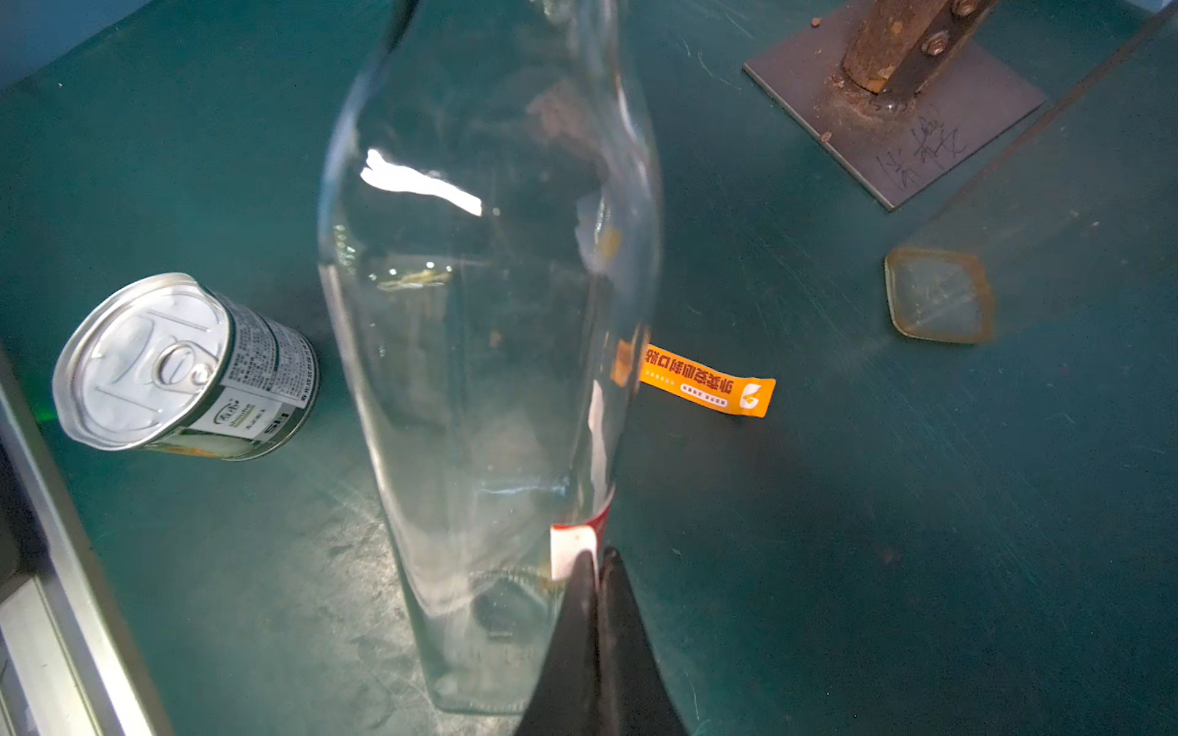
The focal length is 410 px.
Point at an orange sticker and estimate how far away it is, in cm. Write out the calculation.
Pixel: (721, 392)
Opposite edges: (642, 366), (768, 401)
Apparent span = √((768 - 642)² + (401 - 366)²) = 131 px
Physical span ≈ 6.9 cm
Distance = focal length · physical span / apparent span = 410 · 6.9 / 131 = 21.6 cm
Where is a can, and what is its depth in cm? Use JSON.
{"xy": [181, 374], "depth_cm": 19.1}
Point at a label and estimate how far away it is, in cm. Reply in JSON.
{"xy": [272, 359], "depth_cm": 21.6}
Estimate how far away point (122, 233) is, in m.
0.29
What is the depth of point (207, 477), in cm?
23.5
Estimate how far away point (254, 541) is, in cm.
22.3
